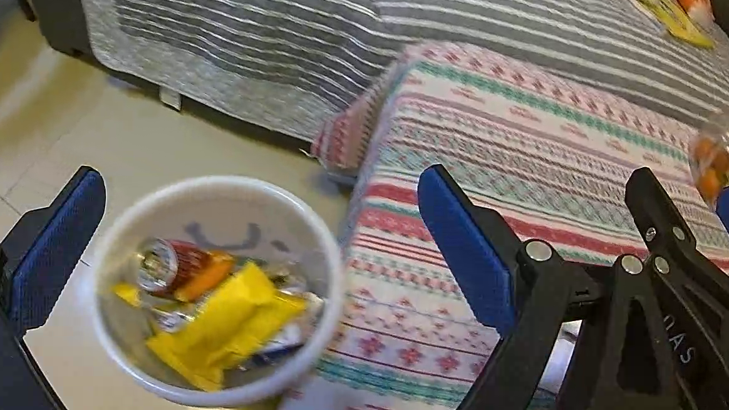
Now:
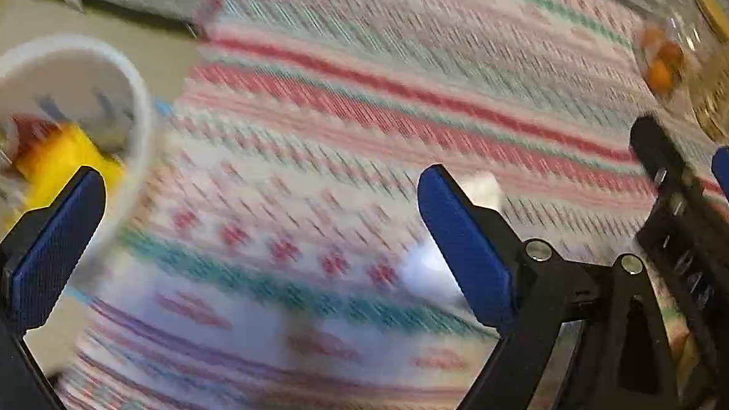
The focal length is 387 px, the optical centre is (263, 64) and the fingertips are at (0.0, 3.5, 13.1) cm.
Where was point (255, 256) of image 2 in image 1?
[427, 370]
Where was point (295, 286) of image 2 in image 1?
[455, 389]
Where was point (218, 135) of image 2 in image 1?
[394, 275]
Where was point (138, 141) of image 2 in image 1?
[330, 286]
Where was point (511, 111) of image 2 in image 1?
[600, 237]
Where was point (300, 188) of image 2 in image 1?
[461, 316]
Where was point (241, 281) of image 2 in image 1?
[415, 389]
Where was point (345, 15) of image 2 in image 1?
[479, 161]
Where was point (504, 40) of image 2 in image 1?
[594, 173]
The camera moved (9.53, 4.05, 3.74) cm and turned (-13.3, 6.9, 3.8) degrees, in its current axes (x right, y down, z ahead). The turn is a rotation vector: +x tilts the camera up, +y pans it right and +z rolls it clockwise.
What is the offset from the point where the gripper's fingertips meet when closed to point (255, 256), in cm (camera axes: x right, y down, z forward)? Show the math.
Match in image 1: (427, 370)
Lens distortion: too large to triangulate
Depth by eye ≈ 18.6 cm
Right of the camera ≈ -0.5 cm
Down from the camera ≈ 10.1 cm
Offset = (right, down, depth) − fingertips = (-0.5, 10.1, 18.6) − (0.0, 3.5, 13.1) = (-0.5, 6.6, 5.5) cm
Between the fingers? no
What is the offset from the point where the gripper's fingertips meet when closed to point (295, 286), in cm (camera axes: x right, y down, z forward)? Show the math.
Match in image 1: (455, 389)
Lens distortion: too large to triangulate
Depth by eye ≈ 17.8 cm
Right of the camera ≈ 1.6 cm
Down from the camera ≈ 11.6 cm
Offset = (right, down, depth) − fingertips = (1.6, 11.6, 17.8) − (0.0, 3.5, 13.1) = (1.6, 8.1, 4.7) cm
Between the fingers? no
